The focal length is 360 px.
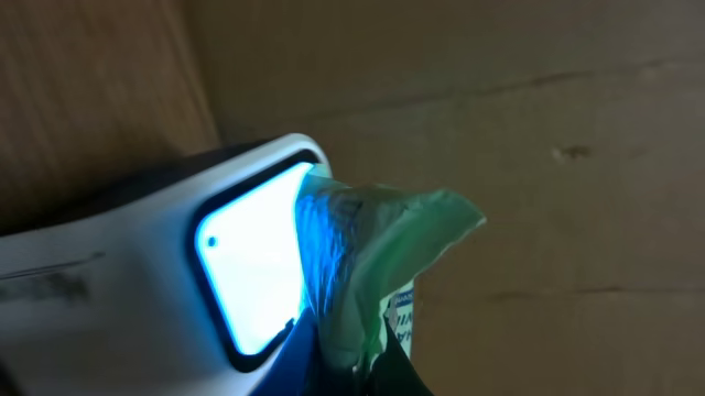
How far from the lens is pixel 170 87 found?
19.8 cm

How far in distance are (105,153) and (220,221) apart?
7.9cm

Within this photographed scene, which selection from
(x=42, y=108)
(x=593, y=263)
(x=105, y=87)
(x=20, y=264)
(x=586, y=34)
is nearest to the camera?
(x=20, y=264)

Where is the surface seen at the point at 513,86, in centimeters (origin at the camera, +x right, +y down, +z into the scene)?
(9.5, -6.3, 20.4)

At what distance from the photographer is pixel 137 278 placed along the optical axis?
0.097 m

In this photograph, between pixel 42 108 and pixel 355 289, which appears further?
pixel 42 108

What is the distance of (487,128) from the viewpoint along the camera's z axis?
215 millimetres

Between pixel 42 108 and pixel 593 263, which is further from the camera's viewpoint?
pixel 593 263

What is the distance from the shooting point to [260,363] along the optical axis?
132mm

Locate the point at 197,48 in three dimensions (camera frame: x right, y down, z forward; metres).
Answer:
(-0.096, -0.094, 0.225)

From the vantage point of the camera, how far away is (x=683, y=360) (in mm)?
238

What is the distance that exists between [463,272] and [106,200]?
0.214m

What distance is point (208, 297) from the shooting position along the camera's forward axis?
113 millimetres

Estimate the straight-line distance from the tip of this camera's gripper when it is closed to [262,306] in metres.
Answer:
0.052

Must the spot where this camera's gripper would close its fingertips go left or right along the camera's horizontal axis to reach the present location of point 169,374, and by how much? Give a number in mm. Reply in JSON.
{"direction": "left", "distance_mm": 53}

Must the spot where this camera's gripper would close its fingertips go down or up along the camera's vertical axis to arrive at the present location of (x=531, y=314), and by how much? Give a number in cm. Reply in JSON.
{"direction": "down", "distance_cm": 4.8}

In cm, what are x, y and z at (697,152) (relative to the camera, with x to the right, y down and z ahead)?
(19.3, -2.5, 19.7)

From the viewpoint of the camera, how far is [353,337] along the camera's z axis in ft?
0.248

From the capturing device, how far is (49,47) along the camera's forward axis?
138mm

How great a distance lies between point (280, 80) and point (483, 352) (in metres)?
0.242

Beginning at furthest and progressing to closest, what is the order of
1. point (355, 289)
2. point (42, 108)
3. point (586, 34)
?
point (586, 34)
point (42, 108)
point (355, 289)

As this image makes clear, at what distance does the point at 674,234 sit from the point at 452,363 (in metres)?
0.169

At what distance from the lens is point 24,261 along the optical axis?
9.8cm

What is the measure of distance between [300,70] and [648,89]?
0.646 feet

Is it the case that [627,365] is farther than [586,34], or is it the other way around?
[627,365]

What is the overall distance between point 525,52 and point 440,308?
17.8cm

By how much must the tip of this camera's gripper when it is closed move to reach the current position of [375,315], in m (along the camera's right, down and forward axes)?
(0.006, -0.008, -0.016)
